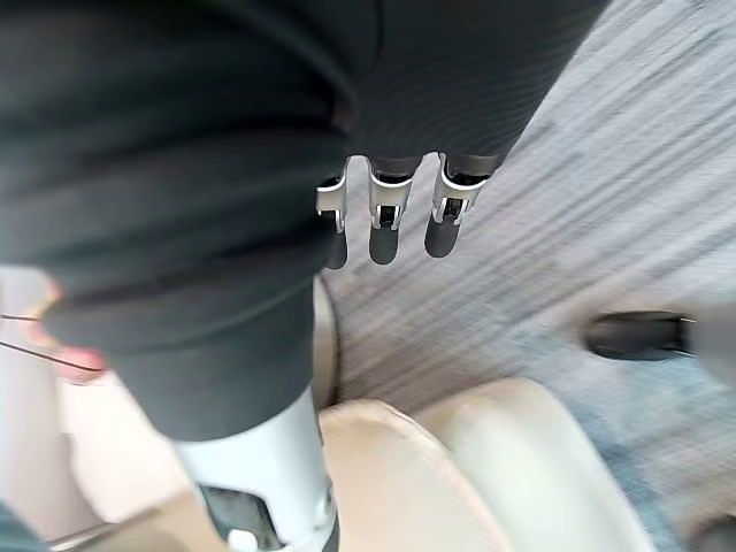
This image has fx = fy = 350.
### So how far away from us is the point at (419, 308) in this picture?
63.3 centimetres.

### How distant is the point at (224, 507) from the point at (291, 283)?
4.8 centimetres.

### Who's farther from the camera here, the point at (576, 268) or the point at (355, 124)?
The point at (576, 268).

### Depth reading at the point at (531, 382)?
52.5 centimetres.

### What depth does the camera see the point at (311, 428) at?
7.9 centimetres.

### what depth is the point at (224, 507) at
7.0 centimetres.

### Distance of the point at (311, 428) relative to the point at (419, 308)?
56.6 centimetres.

